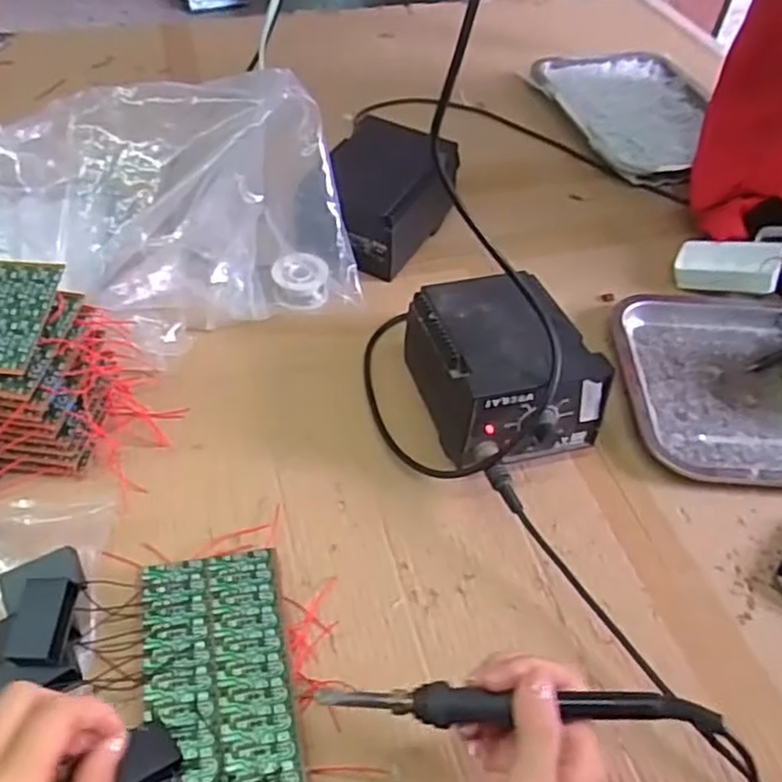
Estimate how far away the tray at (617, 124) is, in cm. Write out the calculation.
Edges: (557, 56), (677, 175)
True size across the view ≈ 22.4 cm
Apparent size = √((677 - 557)² + (175 - 56)²) = 169 px
Focal length ≈ 700 px
Depth = focal length · true size / apparent size = 700 · 22.4 / 169 = 92.8 cm
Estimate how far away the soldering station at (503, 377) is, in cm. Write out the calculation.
Edges: (408, 369), (613, 369)
True size across the view ≈ 16.5 cm
Apparent size = 613 - 408 = 205 px
Depth = focal length · true size / apparent size = 700 · 16.5 / 205 = 56.3 cm
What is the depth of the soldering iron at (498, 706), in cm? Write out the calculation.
Edges: (322, 703), (706, 708)
True size across the view ≈ 19.5 cm
Apparent size = √((706 - 322)² + (708 - 703)²) = 384 px
Depth = focal length · true size / apparent size = 700 · 19.5 / 384 = 35.5 cm
